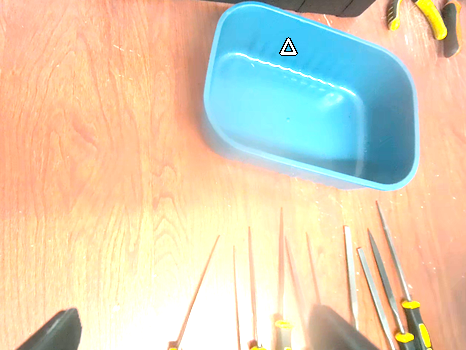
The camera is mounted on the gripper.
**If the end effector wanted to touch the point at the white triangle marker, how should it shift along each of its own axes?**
0.113 m to the right / 0.079 m up / 0.278 m forward

